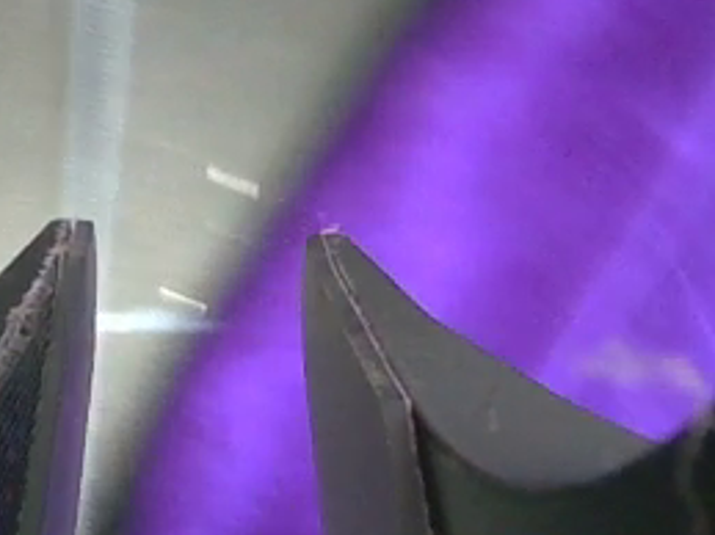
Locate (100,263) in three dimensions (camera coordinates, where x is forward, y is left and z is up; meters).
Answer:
(0.253, 0.061, 0.001)

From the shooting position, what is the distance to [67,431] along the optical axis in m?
0.128

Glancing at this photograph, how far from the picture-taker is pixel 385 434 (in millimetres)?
86

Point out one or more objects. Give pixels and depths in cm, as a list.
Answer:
- purple towel (661, 197): 30.6 cm

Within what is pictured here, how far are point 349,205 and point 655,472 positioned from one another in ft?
0.750

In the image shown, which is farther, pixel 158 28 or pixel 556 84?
pixel 556 84

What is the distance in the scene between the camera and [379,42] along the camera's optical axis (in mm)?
269

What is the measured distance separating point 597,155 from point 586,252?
1.01 inches

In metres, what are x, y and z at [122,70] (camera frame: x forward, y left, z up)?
(0.242, 0.054, 0.045)

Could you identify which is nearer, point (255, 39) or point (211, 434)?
point (255, 39)

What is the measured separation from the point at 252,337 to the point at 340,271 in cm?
15.2

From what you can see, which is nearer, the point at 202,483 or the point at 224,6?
the point at 224,6

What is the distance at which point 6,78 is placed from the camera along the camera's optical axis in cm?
23.1

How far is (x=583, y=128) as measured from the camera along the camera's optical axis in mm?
288

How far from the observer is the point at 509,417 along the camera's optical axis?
0.085 meters

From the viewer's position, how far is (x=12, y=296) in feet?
0.372

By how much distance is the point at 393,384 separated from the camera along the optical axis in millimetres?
92

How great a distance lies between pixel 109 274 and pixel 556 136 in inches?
4.67
